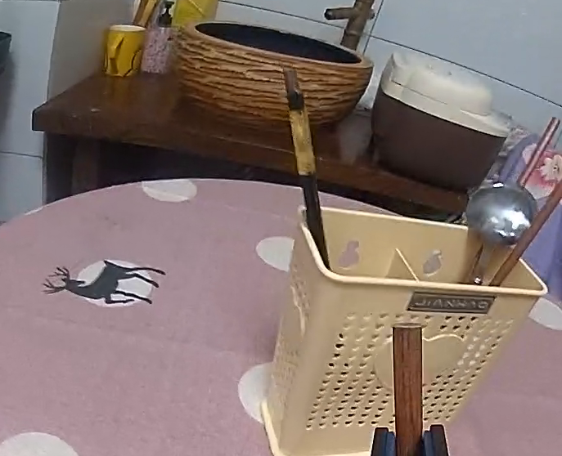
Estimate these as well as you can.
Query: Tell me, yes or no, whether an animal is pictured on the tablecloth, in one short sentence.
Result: Yes, a dark deer is pictured on the tablecloth.
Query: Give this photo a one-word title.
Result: Utensils
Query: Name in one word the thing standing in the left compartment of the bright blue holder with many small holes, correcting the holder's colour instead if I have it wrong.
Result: Cream
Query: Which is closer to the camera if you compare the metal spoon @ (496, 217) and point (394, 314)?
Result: point (394, 314)
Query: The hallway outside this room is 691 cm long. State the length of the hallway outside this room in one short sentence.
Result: The hallway is 691 cm long.
